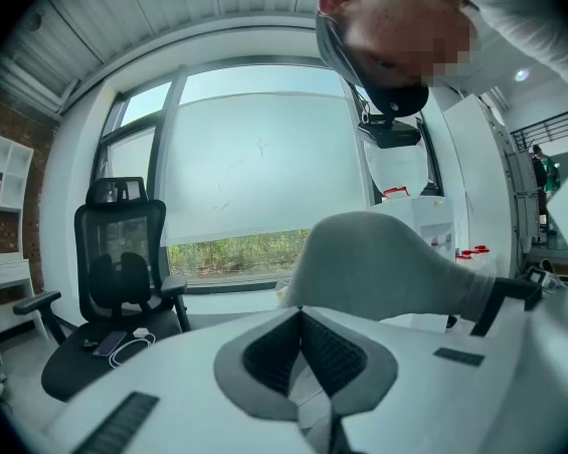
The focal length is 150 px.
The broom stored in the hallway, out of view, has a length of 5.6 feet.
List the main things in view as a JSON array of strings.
["office chair", "grey chair", "window", "window blind", "person", "phone", "white cable", "brick wall", "white shelves", "plants outside", "gripper"]

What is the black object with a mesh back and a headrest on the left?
An office chair

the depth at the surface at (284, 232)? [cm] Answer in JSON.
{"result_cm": 107.7}

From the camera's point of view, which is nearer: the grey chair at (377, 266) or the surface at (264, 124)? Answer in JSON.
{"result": "grey chair at (377, 266)"}

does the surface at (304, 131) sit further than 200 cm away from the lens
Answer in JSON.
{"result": false}

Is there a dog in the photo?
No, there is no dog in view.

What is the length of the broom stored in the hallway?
5.6 feet

